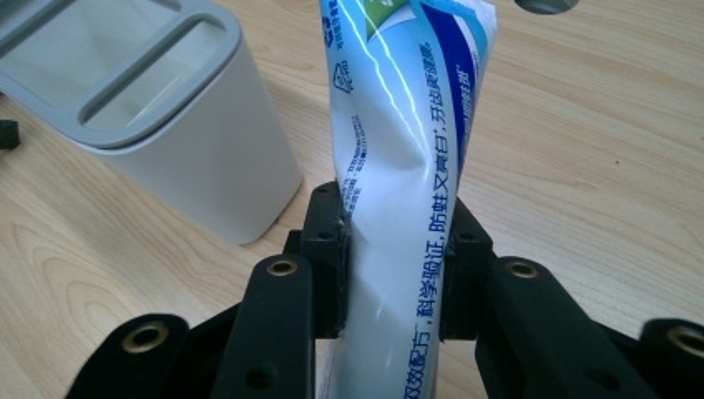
The depth at the surface at (312, 258) is 77 millimetres.
The camera is separated from the surface at (17, 381) by 208 millimetres.
From the viewpoint of this photo, the surface at (42, 190) is 269 millimetres away.
The distance separating the surface at (425, 142) and the surface at (17, 381) is roughly 275 millimetres.
The segment joining the surface at (70, 112) and the surface at (488, 266) has a length of 150 millimetres.
Of the surface at (70, 112) and the surface at (223, 251), the one with the larger depth is the surface at (223, 251).
The surface at (488, 266) sits 75 millimetres from the camera.
The surface at (425, 142) lies at roughly 68 millimetres from the camera.
